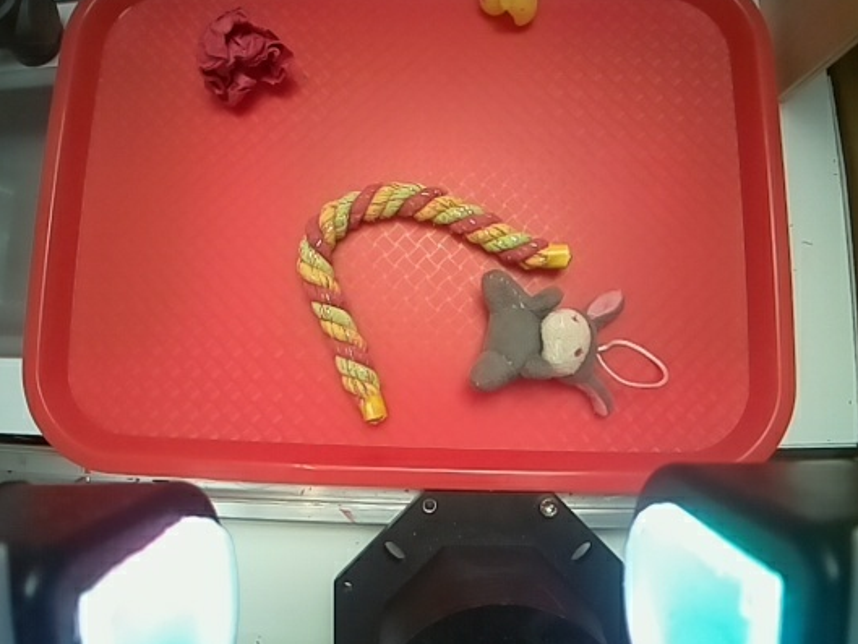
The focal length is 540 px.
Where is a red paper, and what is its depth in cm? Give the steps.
Location: (240, 57)
Edge pixels: (209, 90), (268, 31)
Span in the image = sqrt((268 - 209)^2 + (90 - 31)^2) = 83 px
True span ≈ 4.7 cm
Distance = focal length * true span / span in the image = 540 * 4.7 / 83 = 30.6 cm
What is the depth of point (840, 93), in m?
0.297
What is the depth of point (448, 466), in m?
0.272
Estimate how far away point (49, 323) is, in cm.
28.8
